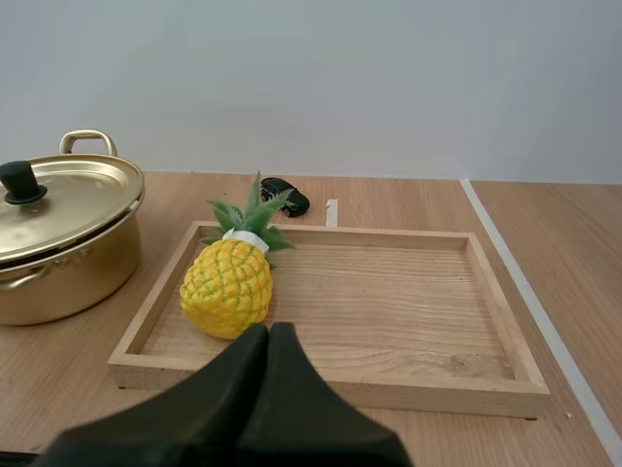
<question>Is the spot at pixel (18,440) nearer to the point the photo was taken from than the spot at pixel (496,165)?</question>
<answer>yes</answer>
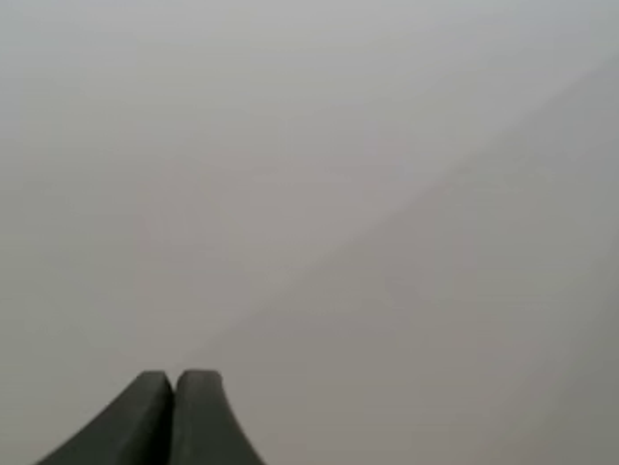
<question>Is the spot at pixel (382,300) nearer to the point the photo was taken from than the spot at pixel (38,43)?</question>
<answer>no</answer>
